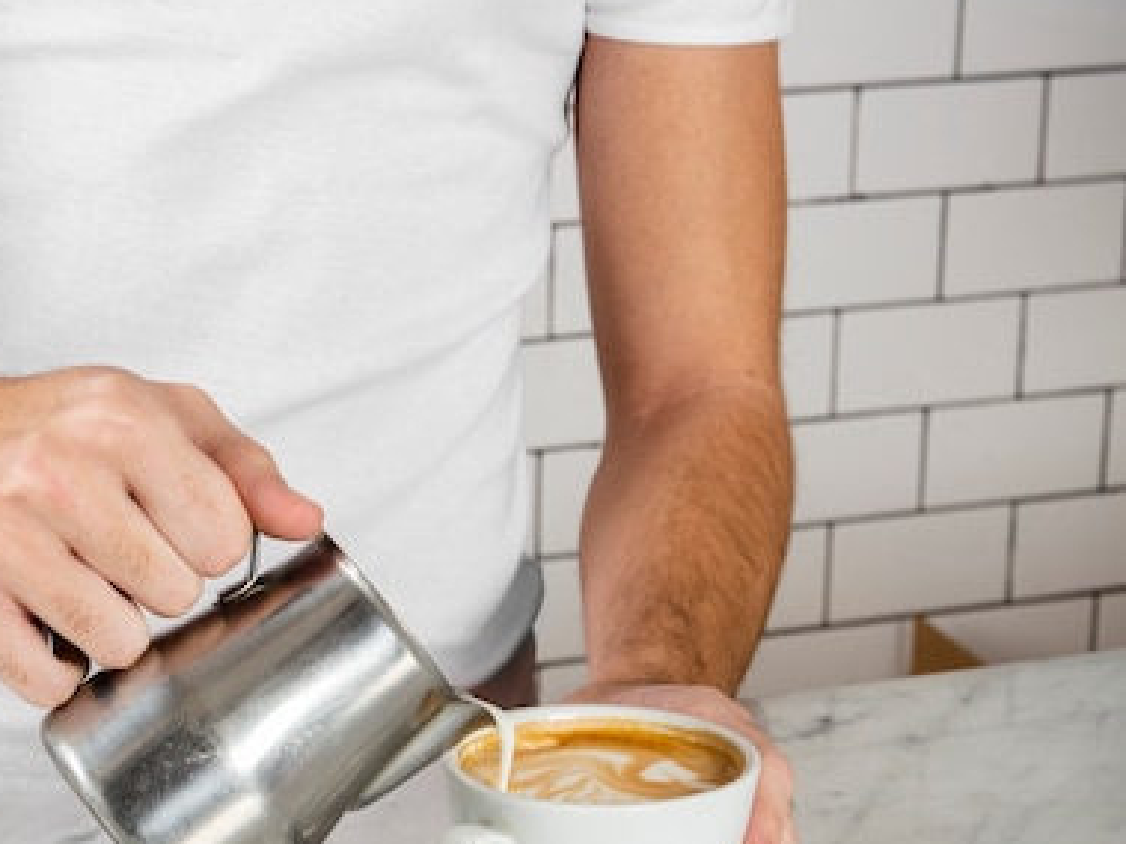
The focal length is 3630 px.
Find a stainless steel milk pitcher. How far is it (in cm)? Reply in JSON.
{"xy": [256, 732], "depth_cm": 104.0}
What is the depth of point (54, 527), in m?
1.032
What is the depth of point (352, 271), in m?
1.480
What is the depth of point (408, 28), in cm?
144.7
